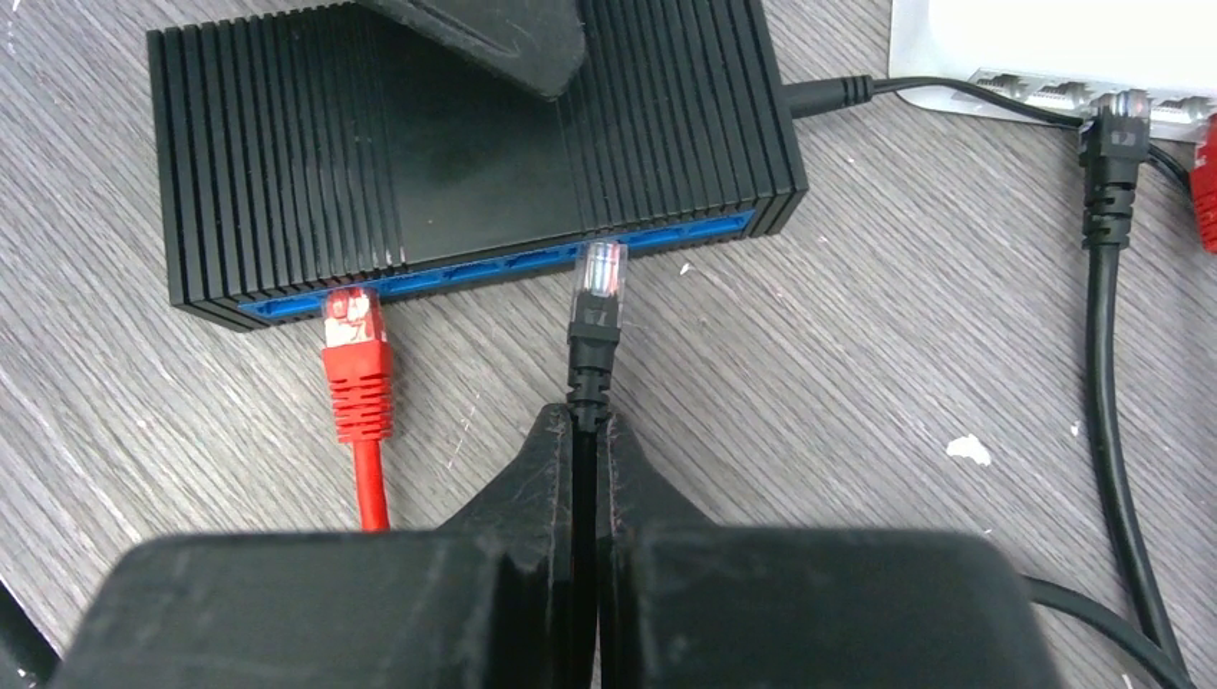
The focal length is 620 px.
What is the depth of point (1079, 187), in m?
0.162
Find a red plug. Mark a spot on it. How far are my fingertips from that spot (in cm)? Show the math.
Where the fingertips would meet: pixel (588, 427), depth ≈ 14.9 cm
Red plug: pixel (356, 355), depth ≈ 13.7 cm
Ahead = object depth − fingertip depth = 13.7 − 14.9 = -1.2 cm
Right of the fingertips ≈ -5.1 cm
Down from the fingertips ≈ -1.7 cm
Straight-line distance = √(ahead² + right² + down²) = √((-1.2)² + (-5.1)² + (-1.7)²) = 5.5 cm
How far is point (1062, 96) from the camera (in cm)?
15.6
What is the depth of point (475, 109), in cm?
13.6
